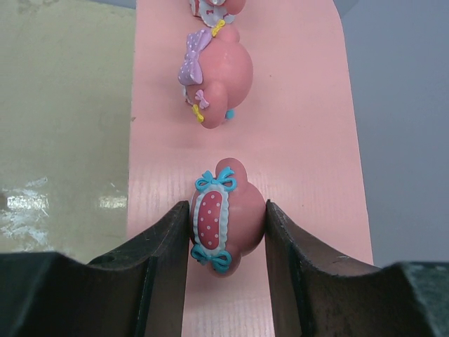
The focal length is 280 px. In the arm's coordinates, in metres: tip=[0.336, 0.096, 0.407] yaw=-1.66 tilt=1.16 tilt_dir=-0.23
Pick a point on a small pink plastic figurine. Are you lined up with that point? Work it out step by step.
Small pink plastic figurine: pixel (226, 205)
Spot straight below the gripper: (227, 206)
Gap right in the picture ≈ -0.009 m
Gap up in the picture ≈ -0.004 m
Picture right, in the arm's axes = (cos(yaw), sin(yaw)) = (cos(-1.66), sin(-1.66)) = (-0.089, -0.996)
Picture up, in the arm's axes = (-sin(yaw), cos(yaw)) = (0.996, -0.089)
Move = gap right * picture right + gap up * picture up = -0.009 * (-0.089, -0.996) + (-0.004) * (0.996, -0.089) = (-0.003, 0.009) m
New position = tip + move = (0.336, 0.096) + (-0.003, 0.009) = (0.333, 0.105) m
Distance to move = sqrt((-0.003)^2 + 0.009^2) = 0.009 m
Lined up (within 0.02 m)? 0.009 < 0.02, so yes
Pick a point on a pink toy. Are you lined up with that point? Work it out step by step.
Pink toy: pixel (212, 10)
Spot straight below the gripper: (227, 206)
Gap right in the picture ≈ -0.008 m
Gap up in the picture ≈ 0.142 m
Picture right, in the arm's axes = (cos(yaw), sin(yaw)) = (cos(-1.66), sin(-1.66)) = (-0.089, -0.996)
Picture up, in the arm's axes = (-sin(yaw), cos(yaw)) = (0.996, -0.089)
Move = gap right * picture right + gap up * picture up = -0.008 * (-0.089, -0.996) + 0.142 * (0.996, -0.089) = (0.142, -0.005) m
New position = tip + move = (0.336, 0.096) + (0.142, -0.005) = (0.478, 0.091) m
Distance to move = sqrt(0.142^2 + (-0.005)^2) = 0.142 m
Lined up (within 0.02 m)? 0.142 >= 0.02, so no
